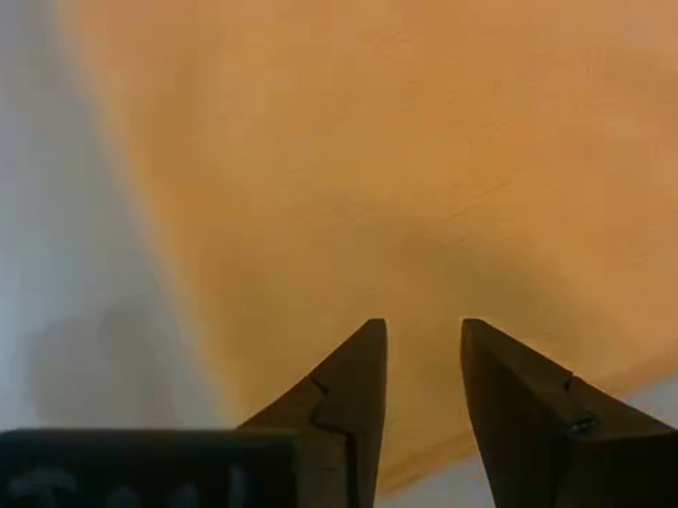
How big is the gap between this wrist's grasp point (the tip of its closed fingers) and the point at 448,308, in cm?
1.6

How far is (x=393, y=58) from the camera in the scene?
123 millimetres

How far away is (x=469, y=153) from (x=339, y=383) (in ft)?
0.250

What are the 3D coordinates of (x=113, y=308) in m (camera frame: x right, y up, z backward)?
(-0.061, -0.015, -0.129)

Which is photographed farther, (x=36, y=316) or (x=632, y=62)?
(x=36, y=316)

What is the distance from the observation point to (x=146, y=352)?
12.9cm

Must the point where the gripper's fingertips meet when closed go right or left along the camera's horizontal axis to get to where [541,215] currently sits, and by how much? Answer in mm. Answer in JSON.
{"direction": "right", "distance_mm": 34}

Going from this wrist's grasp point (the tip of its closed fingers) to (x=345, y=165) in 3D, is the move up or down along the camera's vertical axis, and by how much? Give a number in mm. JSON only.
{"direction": "up", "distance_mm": 43}

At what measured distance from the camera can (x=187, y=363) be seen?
0.129 m

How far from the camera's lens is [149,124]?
13.1 cm

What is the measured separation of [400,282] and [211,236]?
53 millimetres

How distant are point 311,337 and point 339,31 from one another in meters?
0.083

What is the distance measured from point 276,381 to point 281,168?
0.190 ft

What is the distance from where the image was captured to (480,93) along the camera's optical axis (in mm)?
120

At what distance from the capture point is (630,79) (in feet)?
0.363

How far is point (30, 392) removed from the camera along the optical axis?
0.436 ft

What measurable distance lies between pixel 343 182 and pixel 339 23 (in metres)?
0.043

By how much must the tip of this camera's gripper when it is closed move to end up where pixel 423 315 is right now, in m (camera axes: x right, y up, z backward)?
(0.002, 0.003, -0.013)

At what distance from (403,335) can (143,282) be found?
0.072 metres

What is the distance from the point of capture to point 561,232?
4.62 inches

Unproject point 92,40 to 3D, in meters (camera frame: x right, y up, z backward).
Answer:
(-0.067, 0.058, -0.130)

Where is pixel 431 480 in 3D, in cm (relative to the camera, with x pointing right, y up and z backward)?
(2.5, -6.0, -11.8)

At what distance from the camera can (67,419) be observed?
131 millimetres
